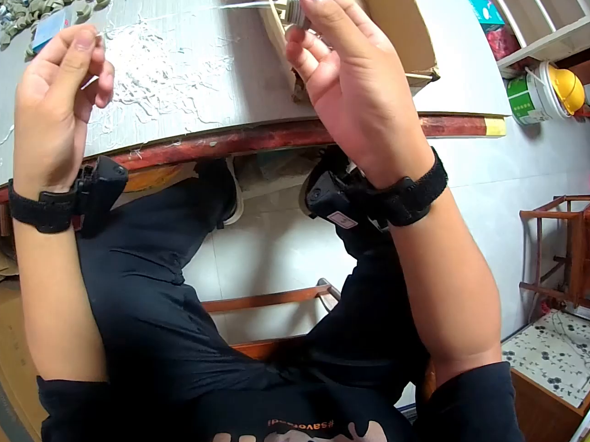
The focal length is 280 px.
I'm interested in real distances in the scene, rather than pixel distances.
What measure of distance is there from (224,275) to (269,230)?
0.227 metres

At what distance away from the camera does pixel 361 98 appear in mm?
156

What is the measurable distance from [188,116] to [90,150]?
14.3 centimetres

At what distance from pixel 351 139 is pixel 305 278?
2.755 feet

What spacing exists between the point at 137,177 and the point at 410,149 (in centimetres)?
77.3

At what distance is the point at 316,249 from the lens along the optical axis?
999 millimetres

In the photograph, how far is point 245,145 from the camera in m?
0.348

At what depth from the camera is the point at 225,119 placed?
31.8 centimetres

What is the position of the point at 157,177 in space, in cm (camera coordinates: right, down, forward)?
(-41.8, -13.4, 78.4)

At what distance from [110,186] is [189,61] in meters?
0.211

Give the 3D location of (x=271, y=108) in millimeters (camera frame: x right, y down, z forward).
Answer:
(-27, -141, 333)

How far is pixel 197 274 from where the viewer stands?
85.8 centimetres

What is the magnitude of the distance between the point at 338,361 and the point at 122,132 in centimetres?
40.6

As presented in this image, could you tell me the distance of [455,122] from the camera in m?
0.398

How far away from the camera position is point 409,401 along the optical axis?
0.378 metres

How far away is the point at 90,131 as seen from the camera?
0.285 meters

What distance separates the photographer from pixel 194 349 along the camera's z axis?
307 mm

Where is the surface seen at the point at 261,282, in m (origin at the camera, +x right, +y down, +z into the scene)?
(-0.119, 0.222, 0.987)
